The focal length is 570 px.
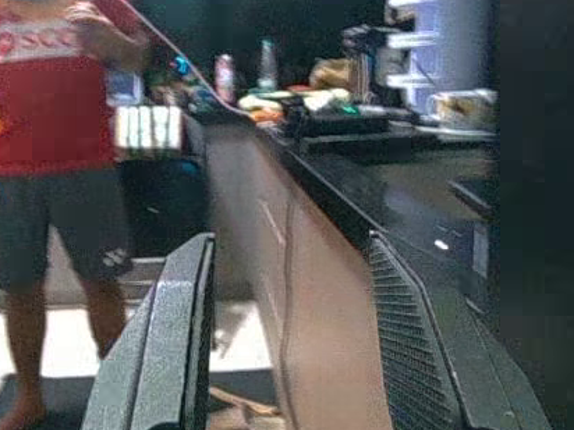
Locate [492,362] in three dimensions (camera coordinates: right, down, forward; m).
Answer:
(0.027, 0.019, 0.079)

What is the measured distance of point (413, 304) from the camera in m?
0.09

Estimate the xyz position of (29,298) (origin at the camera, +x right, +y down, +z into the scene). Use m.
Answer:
(-0.619, 0.202, 1.328)

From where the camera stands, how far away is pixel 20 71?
112.0 centimetres

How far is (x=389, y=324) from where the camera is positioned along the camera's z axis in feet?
0.33

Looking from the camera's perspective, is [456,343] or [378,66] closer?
[456,343]

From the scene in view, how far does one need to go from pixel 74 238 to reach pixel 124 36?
1.542 ft

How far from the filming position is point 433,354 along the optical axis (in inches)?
3.18

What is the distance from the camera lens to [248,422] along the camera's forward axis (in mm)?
1418

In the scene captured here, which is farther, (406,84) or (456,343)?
(406,84)

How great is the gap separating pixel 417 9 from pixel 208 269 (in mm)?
1222

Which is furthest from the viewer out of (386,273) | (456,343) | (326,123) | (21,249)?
(21,249)

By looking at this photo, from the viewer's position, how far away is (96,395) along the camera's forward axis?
7.3 cm

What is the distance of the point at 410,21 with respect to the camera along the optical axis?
4.874 feet

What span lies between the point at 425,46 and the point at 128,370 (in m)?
1.24

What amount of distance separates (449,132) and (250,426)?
33.47 inches

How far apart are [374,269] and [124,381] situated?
2.20 inches

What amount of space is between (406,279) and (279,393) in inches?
59.61

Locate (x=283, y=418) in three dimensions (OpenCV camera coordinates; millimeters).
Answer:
(-12, 506, 1459)

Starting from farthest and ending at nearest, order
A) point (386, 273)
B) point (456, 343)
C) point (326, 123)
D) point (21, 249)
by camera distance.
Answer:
point (21, 249), point (326, 123), point (386, 273), point (456, 343)

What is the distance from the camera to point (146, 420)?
68 mm

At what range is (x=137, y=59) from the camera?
48.14 inches
